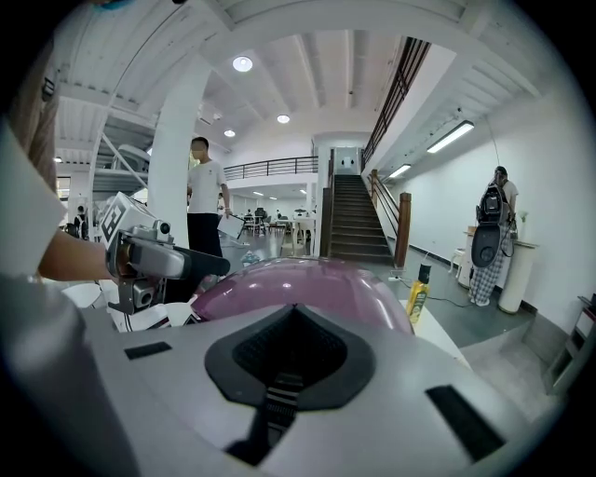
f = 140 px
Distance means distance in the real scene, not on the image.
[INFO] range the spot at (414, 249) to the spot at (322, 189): 3.44 metres
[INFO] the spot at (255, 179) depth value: 7.11 metres
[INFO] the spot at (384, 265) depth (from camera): 2.25 metres
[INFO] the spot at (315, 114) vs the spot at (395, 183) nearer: the spot at (395, 183)
